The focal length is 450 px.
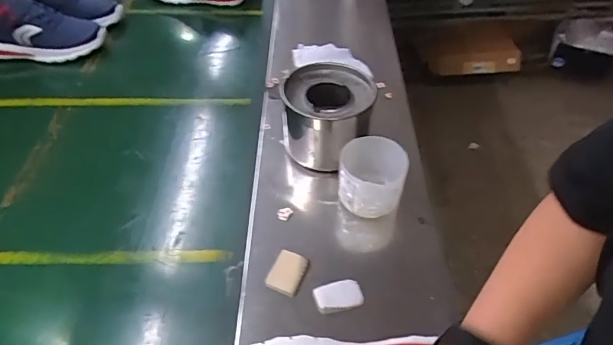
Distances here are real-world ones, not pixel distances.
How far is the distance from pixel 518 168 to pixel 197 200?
135.1 cm

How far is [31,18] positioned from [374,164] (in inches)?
30.83

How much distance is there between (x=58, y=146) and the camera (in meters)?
0.789

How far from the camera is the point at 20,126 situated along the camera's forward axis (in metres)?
0.841

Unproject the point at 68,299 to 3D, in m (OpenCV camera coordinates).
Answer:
(-0.302, 0.161, 0.582)

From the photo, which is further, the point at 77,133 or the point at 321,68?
the point at 77,133

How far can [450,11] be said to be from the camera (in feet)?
6.050

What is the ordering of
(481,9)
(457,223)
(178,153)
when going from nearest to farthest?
(178,153)
(457,223)
(481,9)

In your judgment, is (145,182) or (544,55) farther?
(544,55)

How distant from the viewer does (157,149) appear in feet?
2.670

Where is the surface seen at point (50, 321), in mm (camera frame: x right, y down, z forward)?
(-316, 185, 569)

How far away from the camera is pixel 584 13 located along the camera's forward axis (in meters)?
1.722

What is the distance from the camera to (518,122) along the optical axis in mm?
1773

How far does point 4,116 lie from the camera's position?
845 mm

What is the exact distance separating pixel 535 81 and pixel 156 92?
153.5cm

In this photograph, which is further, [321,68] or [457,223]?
[457,223]

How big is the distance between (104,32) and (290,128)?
1.674ft

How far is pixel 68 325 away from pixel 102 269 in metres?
0.079

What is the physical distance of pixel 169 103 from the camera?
0.876 m

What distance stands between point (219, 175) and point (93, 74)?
17.82 inches

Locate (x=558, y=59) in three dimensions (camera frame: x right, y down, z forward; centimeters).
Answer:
(103.3, -46.2, 178.2)

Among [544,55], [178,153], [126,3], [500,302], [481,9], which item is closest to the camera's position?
[500,302]

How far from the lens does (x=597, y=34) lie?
1773 mm
